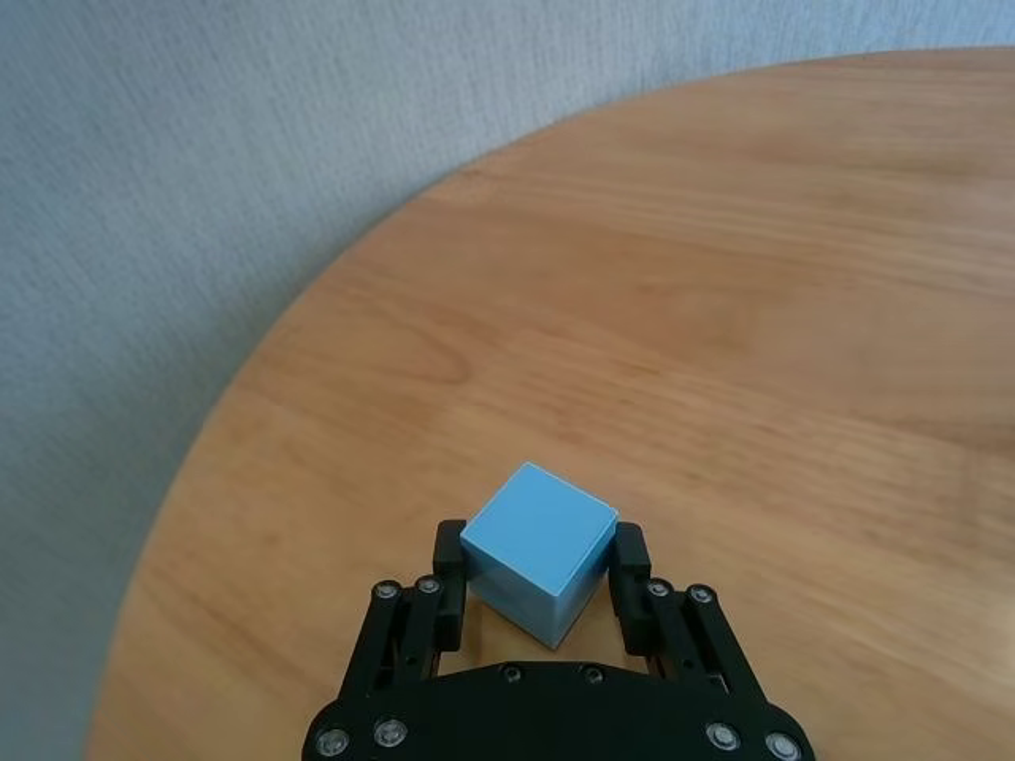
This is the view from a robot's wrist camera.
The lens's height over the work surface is 18 centimeters.
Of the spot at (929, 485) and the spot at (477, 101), the spot at (929, 485) is lower.
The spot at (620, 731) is 6 centimeters above the work surface.
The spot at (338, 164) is 3 centimeters above the work surface.
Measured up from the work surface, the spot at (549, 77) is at 3 centimeters.
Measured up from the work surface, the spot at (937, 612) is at 0 centimeters.
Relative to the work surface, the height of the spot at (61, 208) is 6 centimeters.
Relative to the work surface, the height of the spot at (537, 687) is 6 centimeters.
